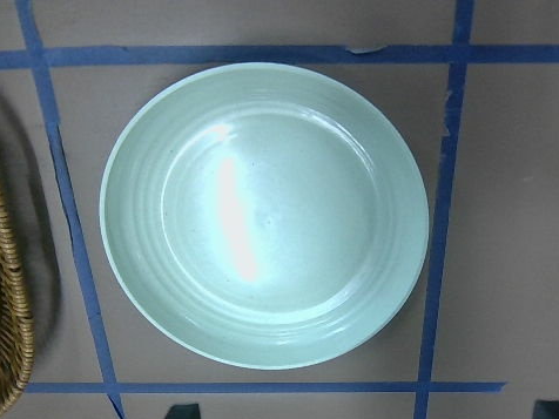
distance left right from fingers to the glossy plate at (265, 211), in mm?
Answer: 53 mm left
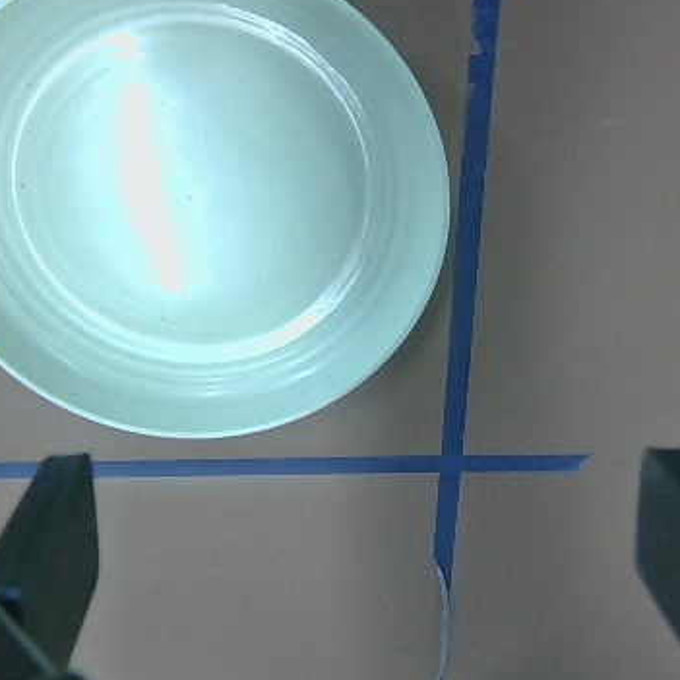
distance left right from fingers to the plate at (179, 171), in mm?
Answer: 62 mm left
